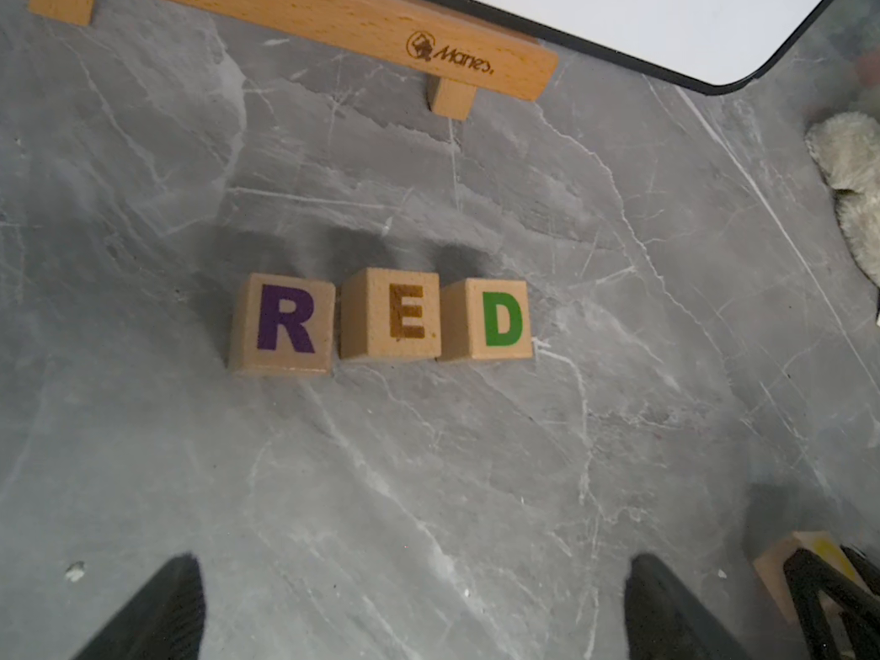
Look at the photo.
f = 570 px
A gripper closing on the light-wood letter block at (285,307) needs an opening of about 32 millimeters.
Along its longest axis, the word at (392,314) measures 111 millimeters.
